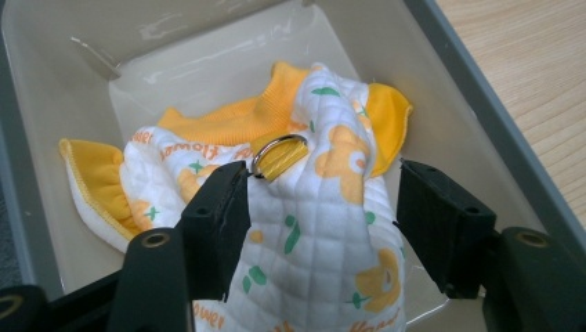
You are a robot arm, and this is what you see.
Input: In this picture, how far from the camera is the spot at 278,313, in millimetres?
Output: about 110 millimetres
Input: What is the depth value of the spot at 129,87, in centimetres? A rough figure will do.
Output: about 22 centimetres
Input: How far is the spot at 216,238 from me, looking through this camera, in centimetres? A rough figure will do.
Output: about 7 centimetres
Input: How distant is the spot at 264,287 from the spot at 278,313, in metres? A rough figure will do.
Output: about 0.01 metres
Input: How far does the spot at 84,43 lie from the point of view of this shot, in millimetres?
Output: about 186 millimetres
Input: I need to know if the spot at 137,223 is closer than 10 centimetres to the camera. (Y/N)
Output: N
